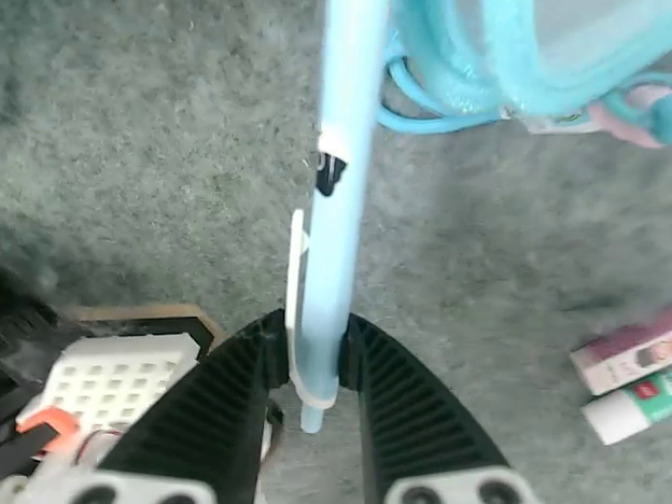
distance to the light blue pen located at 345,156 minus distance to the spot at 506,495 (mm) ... 24
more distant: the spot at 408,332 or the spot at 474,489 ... spot at 408,332
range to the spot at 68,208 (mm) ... 199
